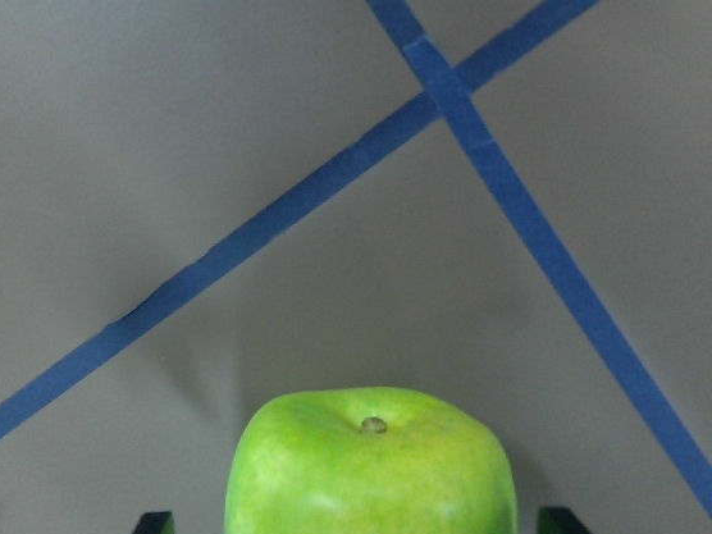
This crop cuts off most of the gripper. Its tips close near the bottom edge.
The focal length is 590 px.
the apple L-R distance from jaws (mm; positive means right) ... 3
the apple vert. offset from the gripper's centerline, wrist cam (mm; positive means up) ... 18
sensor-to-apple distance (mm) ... 134
